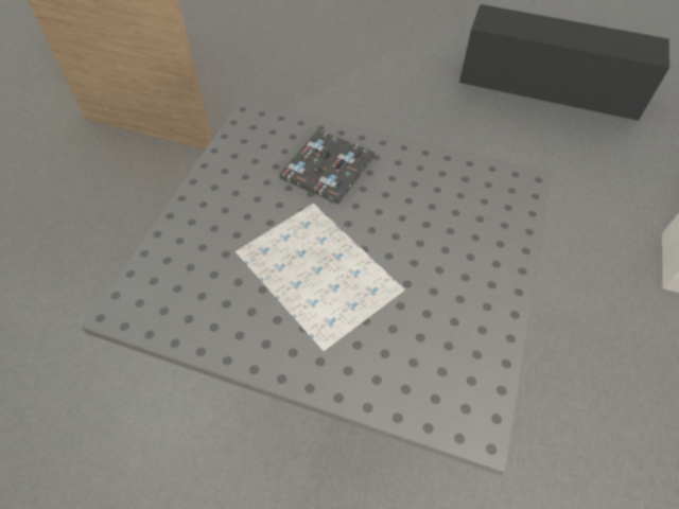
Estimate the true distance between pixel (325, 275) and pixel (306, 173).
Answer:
Around 27.4 cm
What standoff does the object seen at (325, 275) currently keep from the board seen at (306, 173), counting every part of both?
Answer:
Around 2.5 cm
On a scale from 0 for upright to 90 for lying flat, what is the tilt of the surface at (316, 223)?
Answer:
Around 90 deg
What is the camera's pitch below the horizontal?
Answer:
Around 55 deg
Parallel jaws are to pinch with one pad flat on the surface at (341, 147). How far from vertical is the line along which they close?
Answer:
Around 0 deg
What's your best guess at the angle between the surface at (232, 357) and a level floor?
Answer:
Around 0 deg
